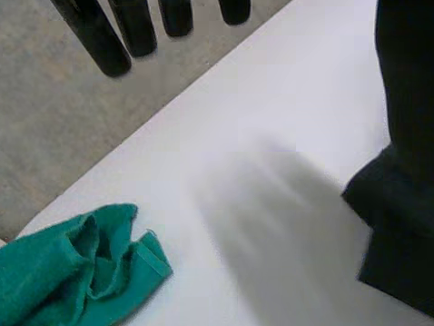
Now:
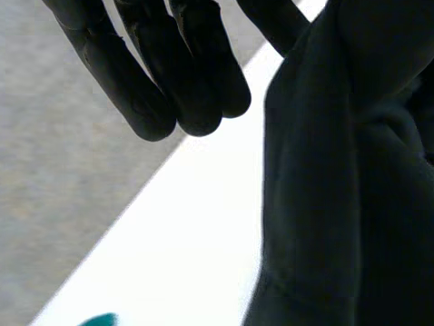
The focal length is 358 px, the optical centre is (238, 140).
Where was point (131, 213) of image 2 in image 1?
[181, 101]
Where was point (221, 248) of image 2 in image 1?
[295, 151]
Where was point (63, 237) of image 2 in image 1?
[101, 112]
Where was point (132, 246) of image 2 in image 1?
[175, 135]
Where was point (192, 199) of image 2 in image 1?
[260, 89]
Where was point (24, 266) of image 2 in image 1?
[55, 134]
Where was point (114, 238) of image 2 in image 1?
[158, 125]
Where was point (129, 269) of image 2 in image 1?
[166, 160]
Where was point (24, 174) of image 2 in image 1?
[64, 25]
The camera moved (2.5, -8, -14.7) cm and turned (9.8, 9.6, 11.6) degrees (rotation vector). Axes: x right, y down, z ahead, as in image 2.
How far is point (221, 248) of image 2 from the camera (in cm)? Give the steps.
In image 1: (295, 151)
Lens distortion: small
With the camera's turn undone = (295, 151) rotated by (-9.8, -9.6, -11.6) degrees = (243, 207)
Shift in y = 207 - 248 = -41 px
Pixels from centre = 207 - 140 = 67 px
Depth = (focal length · move down - pixels from centre · move ahead) / shift = (358 · (-8) - 67 · (-14.7)) / (-41) = (-2864 - (-984.9)) / (-41) = -1879.1 / (-41) = 45.8 cm
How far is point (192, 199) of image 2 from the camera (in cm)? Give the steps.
In image 1: (260, 89)
Lens distortion: small
With the camera's turn undone = (260, 89) rotated by (-9.8, -9.6, -11.6) degrees = (196, 153)
Shift in y = 153 - 199 = -46 px
Pixels from centre = 153 - 140 = 13 px
Depth = (focal length · move down - pixels from centre · move ahead) / shift = (358 · (-8) - 13 · (-14.7)) / (-46) = (-2864 - (-191.1)) / (-46) = -2672.9 / (-46) = 58.1 cm
